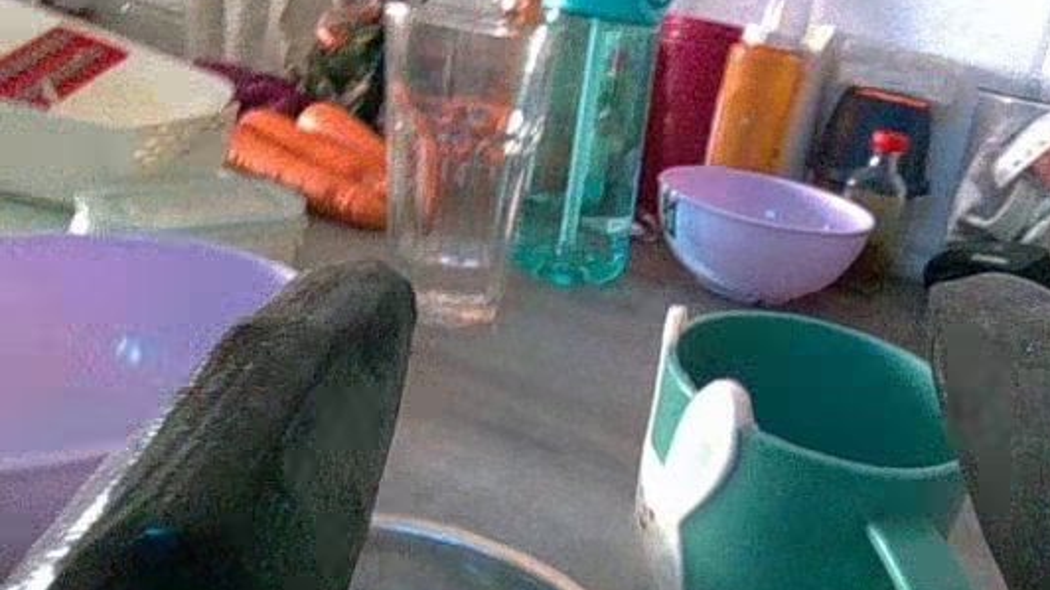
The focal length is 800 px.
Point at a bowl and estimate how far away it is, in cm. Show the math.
Location: (764, 241)
Edge pixels: (659, 221), (855, 257)
Size in the image = √((855 − 659)² + (257 − 221)²) = 199 px
Real size ≈ 12.0 cm
Distance = focal length × real size / size in the image = 800 × 12.0 / 199 = 48.2 cm
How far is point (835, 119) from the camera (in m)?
0.576
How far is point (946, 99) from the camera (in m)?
0.564
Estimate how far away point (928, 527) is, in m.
0.163
